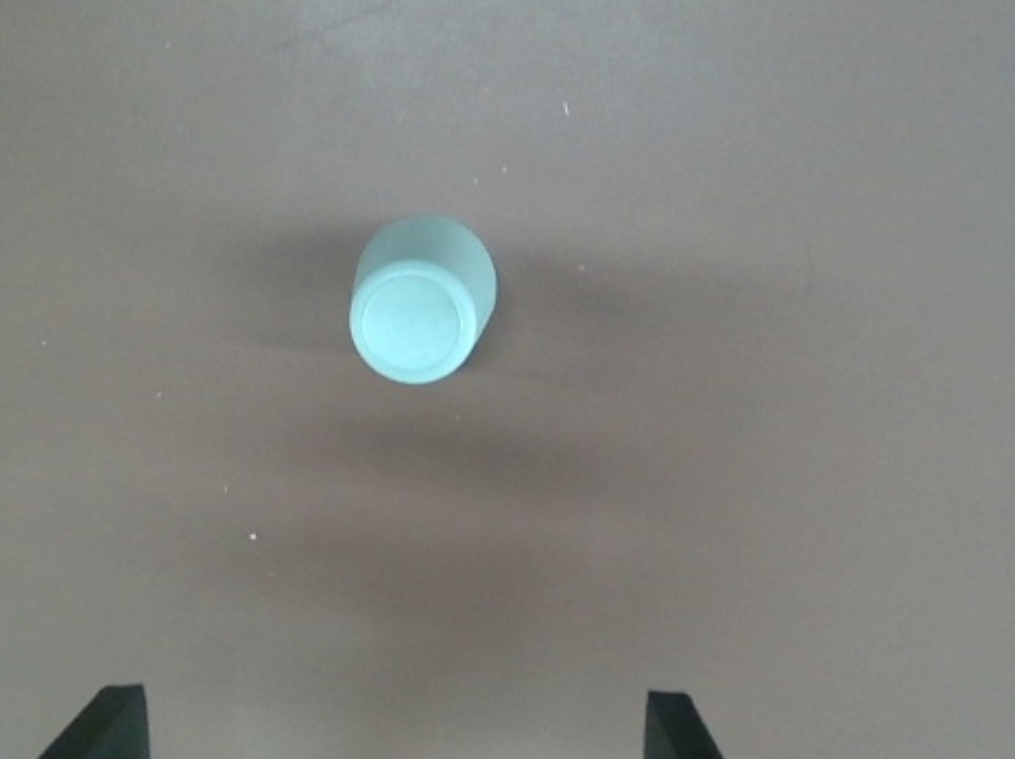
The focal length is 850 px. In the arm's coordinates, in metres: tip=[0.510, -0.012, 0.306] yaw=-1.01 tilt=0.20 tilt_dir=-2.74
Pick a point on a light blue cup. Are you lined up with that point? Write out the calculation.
Light blue cup: pixel (424, 280)
Going straight down, the gripper lands at: (454, 339)
Gap right in the picture ≈ -0.010 m
Gap up in the picture ≈ 0.046 m
Picture right, in the arm's axes = (cos(yaw), sin(yaw)) = (cos(-1.01), sin(-1.01)) = (0.532, -0.847)
Picture up, in the arm's axes = (-sin(yaw), cos(yaw)) = (0.847, 0.532)
Move = gap right * picture right + gap up * picture up = -0.010 * (0.532, -0.847) + 0.046 * (0.847, 0.532) = (0.034, 0.033) m
Target = tip + move = (0.510, -0.012) + (0.034, 0.033) = (0.544, 0.021) m
Length of the move = sqrt(0.034^2 + 0.033^2) = 0.047 m
Lined up (within 0.02 m)? 0.047 >= 0.02, so no
